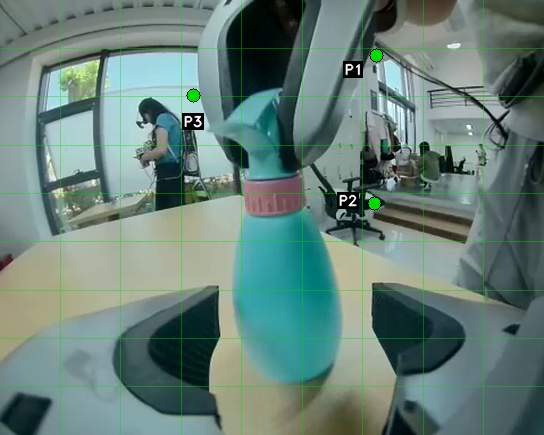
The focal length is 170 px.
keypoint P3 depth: 6.1ft.
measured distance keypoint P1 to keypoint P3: 9.5ft.
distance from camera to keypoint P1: 5.8ft.
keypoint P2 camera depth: 5.6ft.
